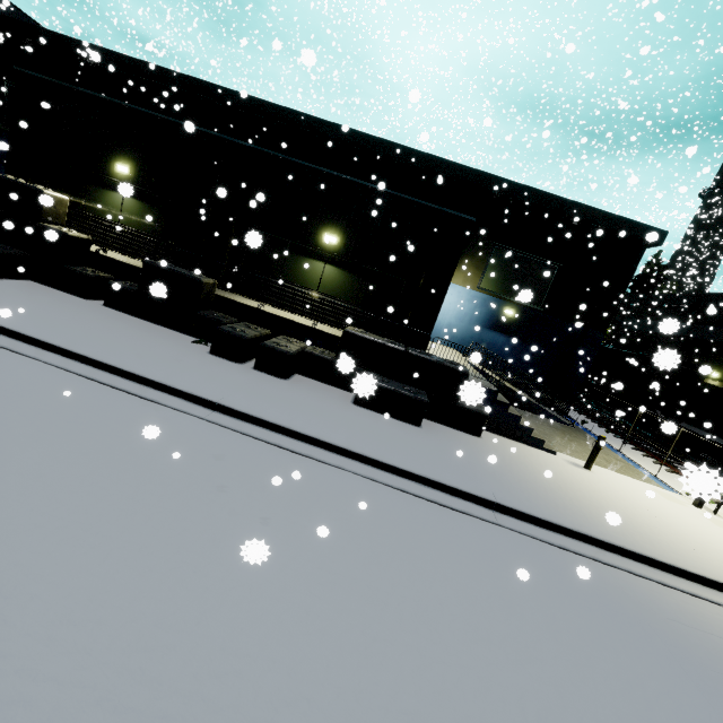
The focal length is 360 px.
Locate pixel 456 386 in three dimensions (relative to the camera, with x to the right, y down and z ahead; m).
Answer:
(2.84, 0.76, 10.75)

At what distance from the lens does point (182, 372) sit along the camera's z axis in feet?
27.4

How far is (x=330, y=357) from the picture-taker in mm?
11039

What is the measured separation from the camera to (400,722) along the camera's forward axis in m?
3.15

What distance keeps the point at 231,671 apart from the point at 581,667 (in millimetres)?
4092

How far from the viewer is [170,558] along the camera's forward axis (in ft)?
13.0

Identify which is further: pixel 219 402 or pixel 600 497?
pixel 600 497

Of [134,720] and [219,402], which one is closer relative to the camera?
[134,720]

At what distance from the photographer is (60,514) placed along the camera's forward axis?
4.02 m

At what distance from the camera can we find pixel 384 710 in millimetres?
3205

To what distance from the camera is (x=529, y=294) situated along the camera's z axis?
4812 mm

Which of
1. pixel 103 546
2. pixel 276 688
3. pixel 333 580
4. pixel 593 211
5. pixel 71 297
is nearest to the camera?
pixel 276 688

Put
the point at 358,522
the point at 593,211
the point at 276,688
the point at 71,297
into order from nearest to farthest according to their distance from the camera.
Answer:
the point at 276,688, the point at 358,522, the point at 71,297, the point at 593,211

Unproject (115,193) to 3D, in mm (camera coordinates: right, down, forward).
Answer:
(-9218, -6294, 13562)

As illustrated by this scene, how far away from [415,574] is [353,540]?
95cm

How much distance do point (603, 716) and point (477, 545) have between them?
2433 millimetres

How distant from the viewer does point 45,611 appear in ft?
10.1

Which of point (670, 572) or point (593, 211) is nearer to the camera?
point (670, 572)

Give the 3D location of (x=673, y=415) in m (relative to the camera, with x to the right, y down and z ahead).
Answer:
(18.58, 3.19, 21.50)

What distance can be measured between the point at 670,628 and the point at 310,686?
5.94m

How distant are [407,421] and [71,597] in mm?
7841

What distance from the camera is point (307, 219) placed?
12.9 metres

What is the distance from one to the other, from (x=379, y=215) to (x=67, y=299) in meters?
10.1
